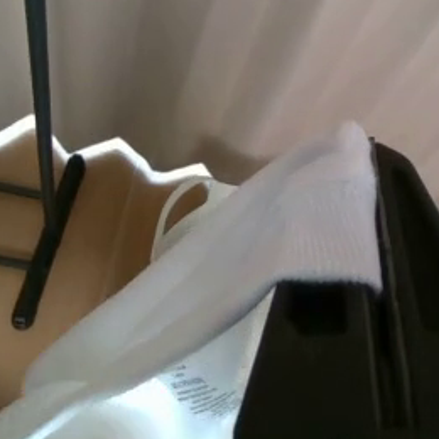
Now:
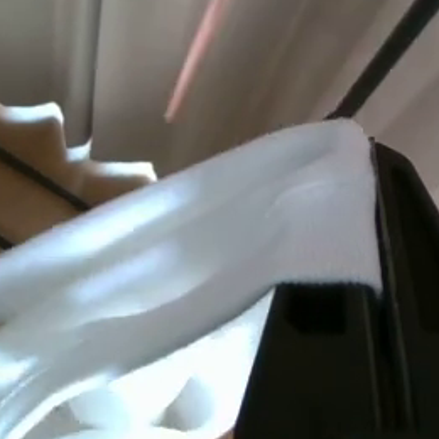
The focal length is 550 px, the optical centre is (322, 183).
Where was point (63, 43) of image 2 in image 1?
out of view
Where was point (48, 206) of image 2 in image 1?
out of view
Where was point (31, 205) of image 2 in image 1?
out of view
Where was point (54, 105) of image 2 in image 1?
out of view
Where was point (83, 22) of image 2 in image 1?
out of view
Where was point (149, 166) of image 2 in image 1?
out of view
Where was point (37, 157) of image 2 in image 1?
out of view
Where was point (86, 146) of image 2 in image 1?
out of view
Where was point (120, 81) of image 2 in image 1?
out of view
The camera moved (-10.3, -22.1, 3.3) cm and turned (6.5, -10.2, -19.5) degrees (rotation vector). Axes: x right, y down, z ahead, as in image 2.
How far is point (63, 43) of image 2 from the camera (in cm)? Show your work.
In image 1: out of view, so can't triangulate
Depth by eye: about 107.1 cm
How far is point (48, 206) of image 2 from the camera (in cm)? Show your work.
In image 1: out of view, so can't triangulate
Depth by eye: about 123.0 cm
